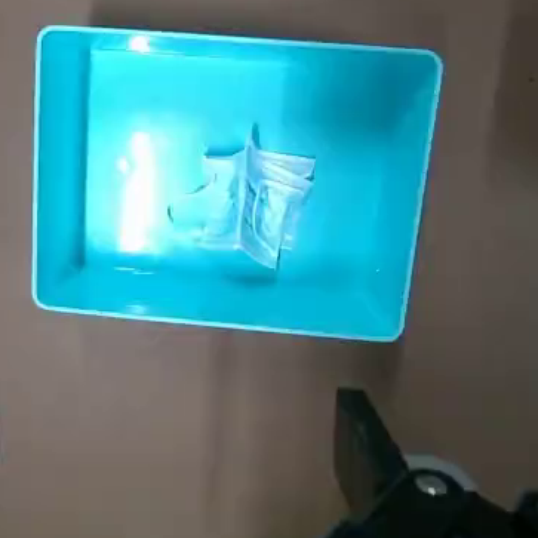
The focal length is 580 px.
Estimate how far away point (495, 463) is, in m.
0.61
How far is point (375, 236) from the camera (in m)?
0.57
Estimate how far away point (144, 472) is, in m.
0.64
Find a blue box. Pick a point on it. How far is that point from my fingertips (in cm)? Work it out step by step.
Where the fingertips would meet: at (169, 397), depth: about 15.6 cm
Blue box: at (132, 103), depth: about 57.0 cm
Ahead = object depth - fingertip depth = 57.0 - 15.6 = 41.4 cm
Right of the fingertips: about -5.8 cm
Down from the fingertips: about -15.8 cm
Total distance = sqrt(ahead^2 + right^2 + down^2) = sqrt(41.4^2 + (-5.8)^2 + (-15.8)^2) = 44.7 cm
